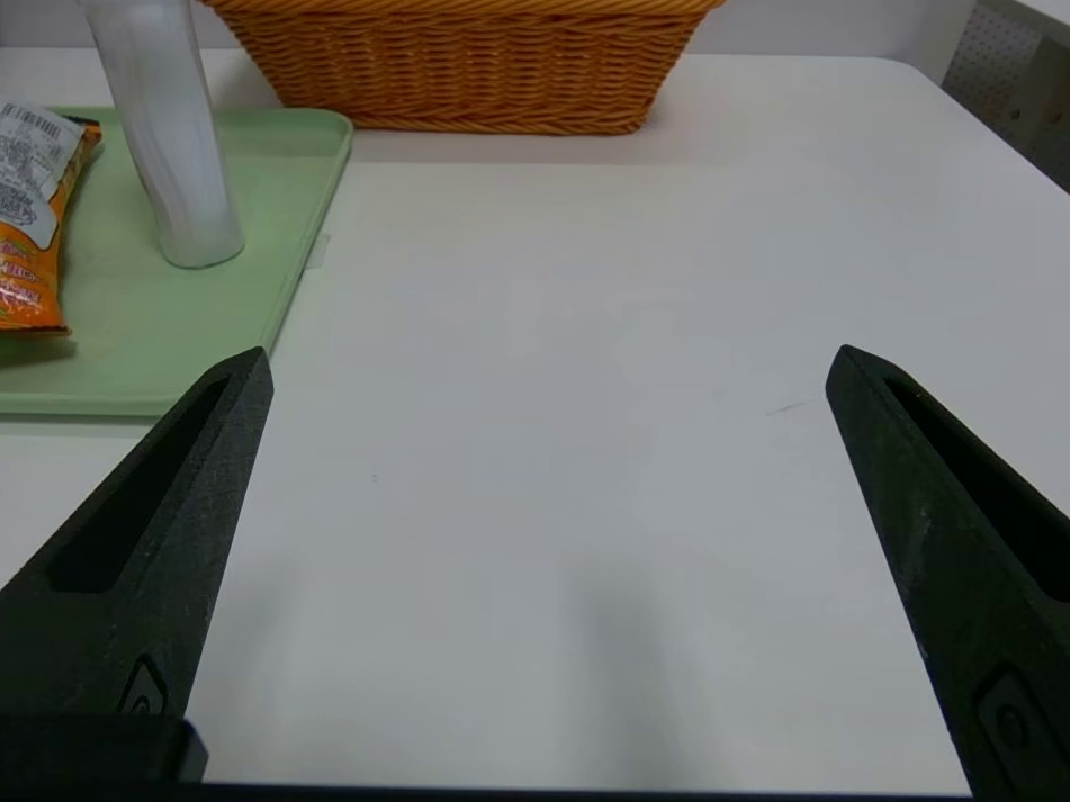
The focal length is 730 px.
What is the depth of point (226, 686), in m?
0.191
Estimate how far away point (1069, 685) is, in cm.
6.5
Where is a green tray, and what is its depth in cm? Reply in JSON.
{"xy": [160, 320], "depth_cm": 30.5}
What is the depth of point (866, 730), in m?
0.183
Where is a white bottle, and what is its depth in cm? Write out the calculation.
Pixel: (160, 57)
Edges: (127, 134), (211, 107)
Apparent size = √((211 - 127)² + (134 - 107)²) = 88 px
Real size ≈ 3.5 cm
Depth = focal length × real size / apparent size = 730 × 3.5 / 88 = 29.0 cm
